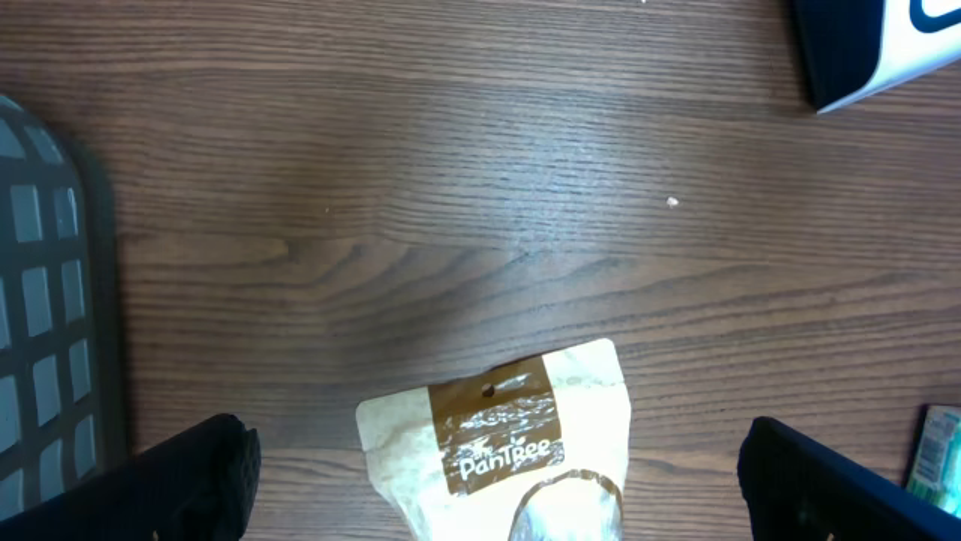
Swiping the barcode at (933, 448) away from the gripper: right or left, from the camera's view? Right.
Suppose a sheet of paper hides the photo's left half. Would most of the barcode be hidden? No.
